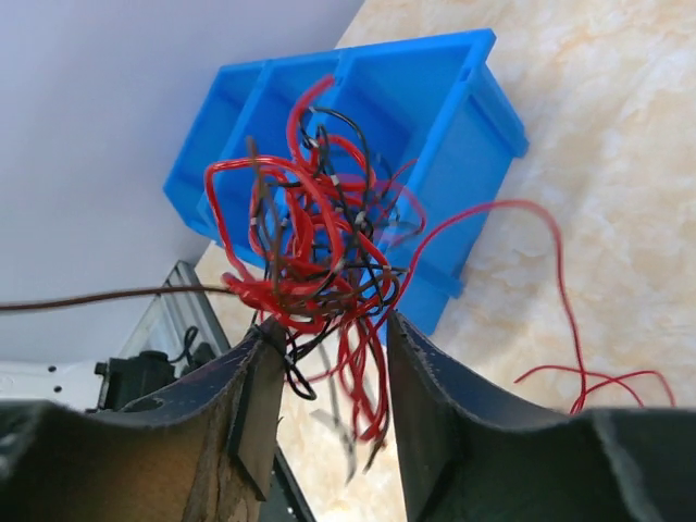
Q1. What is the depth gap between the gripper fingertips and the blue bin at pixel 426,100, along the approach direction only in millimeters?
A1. Approximately 299mm.

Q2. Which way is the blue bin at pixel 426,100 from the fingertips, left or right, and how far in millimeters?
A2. It's 80mm right.

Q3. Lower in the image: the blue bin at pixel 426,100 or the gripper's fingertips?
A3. The gripper's fingertips are lower in the image.

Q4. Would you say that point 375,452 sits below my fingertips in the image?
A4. Yes.

